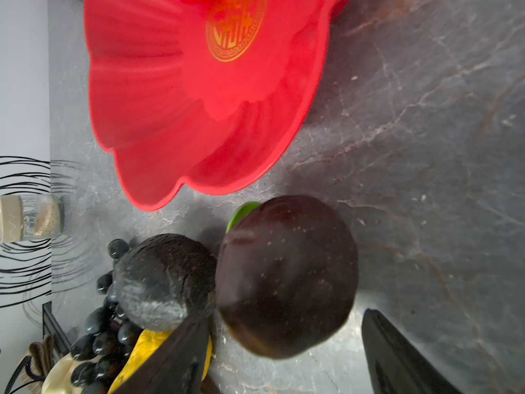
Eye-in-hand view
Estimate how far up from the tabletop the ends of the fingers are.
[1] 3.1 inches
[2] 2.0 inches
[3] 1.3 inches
3
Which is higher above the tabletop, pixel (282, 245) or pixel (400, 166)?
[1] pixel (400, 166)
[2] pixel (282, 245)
2
